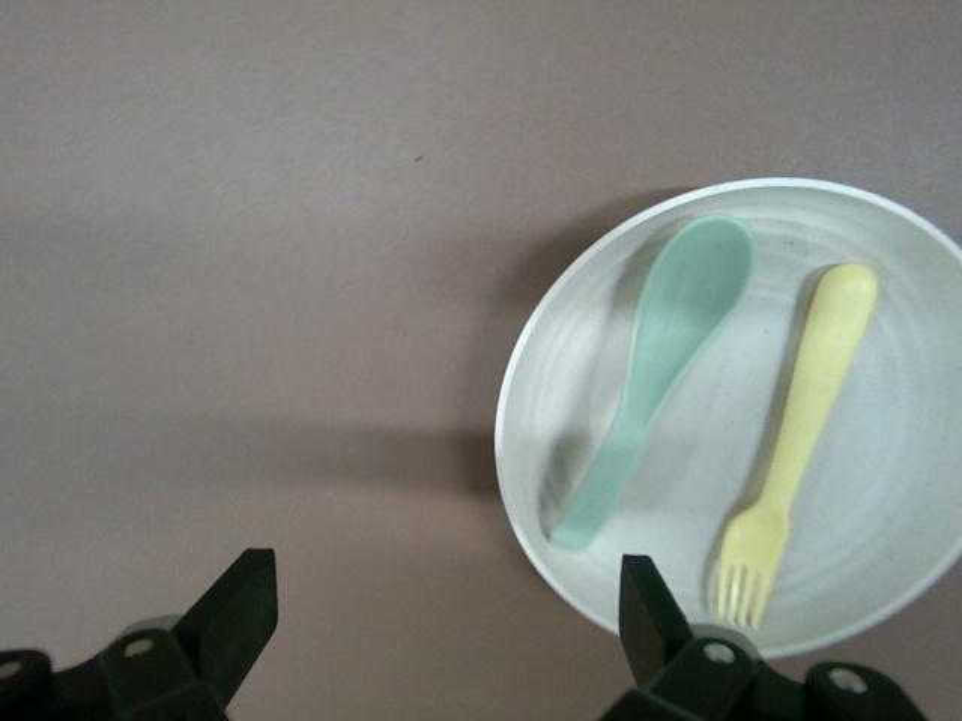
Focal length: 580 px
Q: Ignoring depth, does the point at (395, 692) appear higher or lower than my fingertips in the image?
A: The point at (395, 692) is lower in the image.
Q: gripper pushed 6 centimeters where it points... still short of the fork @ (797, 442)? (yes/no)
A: yes
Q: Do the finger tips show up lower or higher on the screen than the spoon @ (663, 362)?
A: In the picture, the finger tips appear lower than the spoon @ (663, 362).
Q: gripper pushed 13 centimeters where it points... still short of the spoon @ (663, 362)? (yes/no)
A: no
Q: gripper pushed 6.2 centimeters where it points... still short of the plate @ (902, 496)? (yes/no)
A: yes
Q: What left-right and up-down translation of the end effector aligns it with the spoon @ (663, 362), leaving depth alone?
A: 8.1 centimeters to the right and 5.8 centimeters up, roughly.
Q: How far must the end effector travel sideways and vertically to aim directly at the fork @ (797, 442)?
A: You'd go 14.0 centimeters to the right and 2.4 centimeters up.
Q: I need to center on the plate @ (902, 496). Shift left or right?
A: Right!
